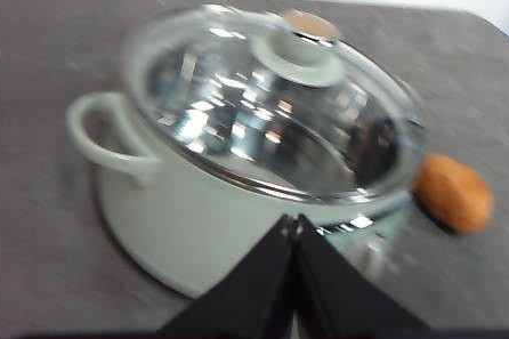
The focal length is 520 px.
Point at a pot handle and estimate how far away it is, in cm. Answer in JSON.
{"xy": [143, 166], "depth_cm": 31.6}
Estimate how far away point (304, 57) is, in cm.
35.9
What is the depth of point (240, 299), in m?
0.09
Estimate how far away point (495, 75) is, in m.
0.92
